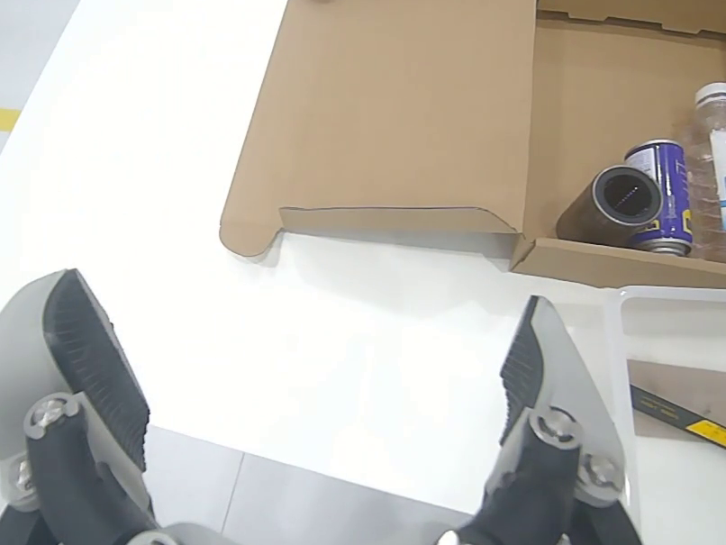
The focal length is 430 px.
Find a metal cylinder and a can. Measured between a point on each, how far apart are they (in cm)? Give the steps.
Metal cylinder: pixel (619, 202), depth ~ 32.7 cm
Can: pixel (663, 158), depth ~ 34.1 cm
Difference in the image plane ~ 6.3 cm
Depth difference = 34.1 - 32.7 = 1.4 cm
Total distance = sqrt(difference in the image plane**2 + depth difference**2) = sqrt(6.3**2 + 1.4**2) = 6.5 cm
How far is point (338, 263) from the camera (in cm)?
40.0
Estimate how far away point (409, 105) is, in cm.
39.6
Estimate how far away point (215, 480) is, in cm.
104.0
